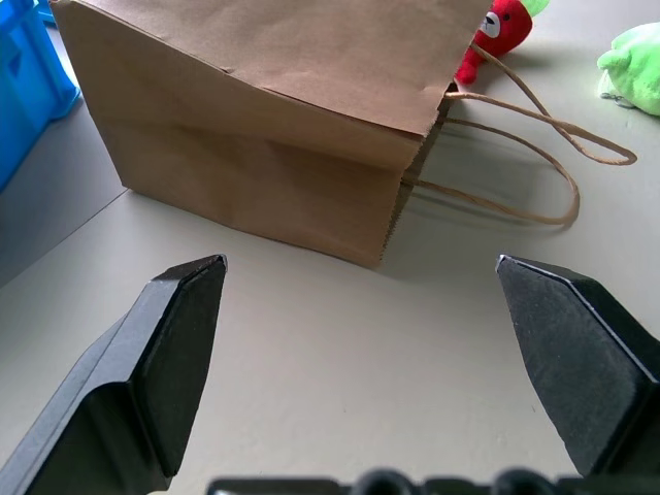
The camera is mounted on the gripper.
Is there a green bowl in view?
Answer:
nope
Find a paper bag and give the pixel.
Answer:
259,135
